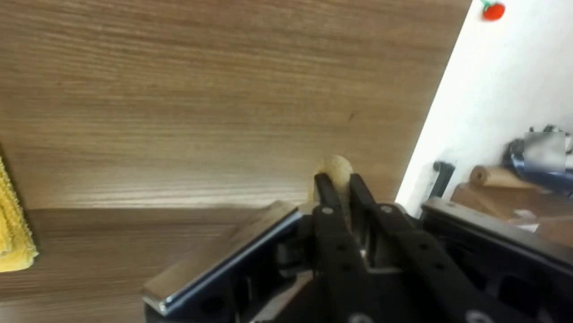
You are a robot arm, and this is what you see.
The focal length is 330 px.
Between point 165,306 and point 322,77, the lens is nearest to point 165,306.
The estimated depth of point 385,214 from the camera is 12.2 cm.
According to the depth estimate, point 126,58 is 20.5 cm from the camera.
